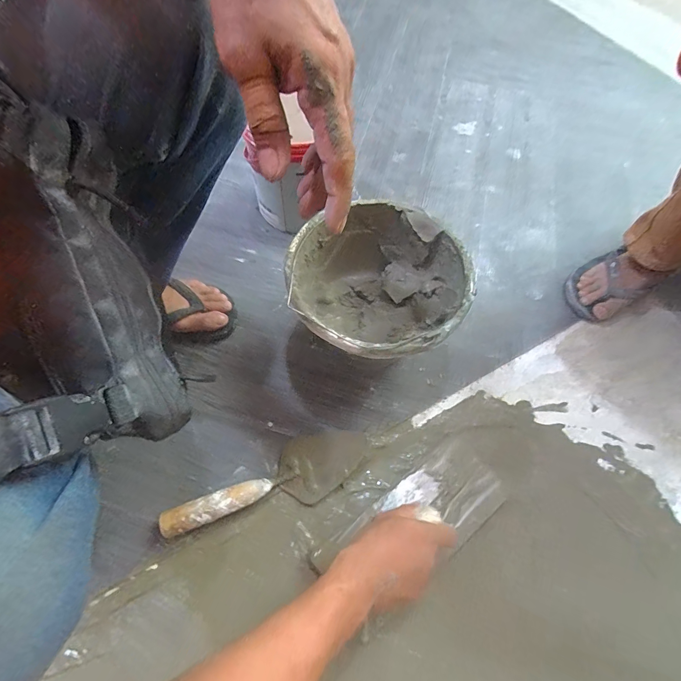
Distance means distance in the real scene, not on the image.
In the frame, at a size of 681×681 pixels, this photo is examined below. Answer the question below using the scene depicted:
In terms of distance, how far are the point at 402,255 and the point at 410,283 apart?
48mm

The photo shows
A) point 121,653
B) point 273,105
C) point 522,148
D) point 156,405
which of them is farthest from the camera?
point 522,148

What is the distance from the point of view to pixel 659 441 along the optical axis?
57.0cm

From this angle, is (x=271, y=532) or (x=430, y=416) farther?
(x=430, y=416)

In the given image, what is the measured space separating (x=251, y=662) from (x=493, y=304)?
0.616 metres

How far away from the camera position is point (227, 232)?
71.9cm

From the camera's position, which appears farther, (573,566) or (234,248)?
(234,248)

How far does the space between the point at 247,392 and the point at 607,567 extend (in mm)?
559

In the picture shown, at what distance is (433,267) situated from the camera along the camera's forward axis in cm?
54.1

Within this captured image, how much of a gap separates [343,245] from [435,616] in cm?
53.6

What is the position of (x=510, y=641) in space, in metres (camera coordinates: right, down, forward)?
(0.209, 0.371, 0.437)

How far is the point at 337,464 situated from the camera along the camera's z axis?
0.499 m

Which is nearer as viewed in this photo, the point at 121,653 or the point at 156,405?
the point at 156,405

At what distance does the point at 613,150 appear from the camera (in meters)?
0.895

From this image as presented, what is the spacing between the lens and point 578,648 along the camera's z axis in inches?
16.83

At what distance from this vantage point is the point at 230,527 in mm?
478

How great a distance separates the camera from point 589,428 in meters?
0.573

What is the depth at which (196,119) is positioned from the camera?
0.998 feet

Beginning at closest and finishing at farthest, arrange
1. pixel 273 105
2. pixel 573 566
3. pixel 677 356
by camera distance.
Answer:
pixel 273 105 → pixel 573 566 → pixel 677 356

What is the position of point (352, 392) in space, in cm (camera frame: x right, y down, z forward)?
(1.9, 8.4, 57.4)

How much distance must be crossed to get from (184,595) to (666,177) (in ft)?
4.231

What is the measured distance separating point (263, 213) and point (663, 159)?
3.310 ft

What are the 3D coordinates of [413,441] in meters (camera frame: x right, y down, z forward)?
(0.113, 0.156, 0.549)
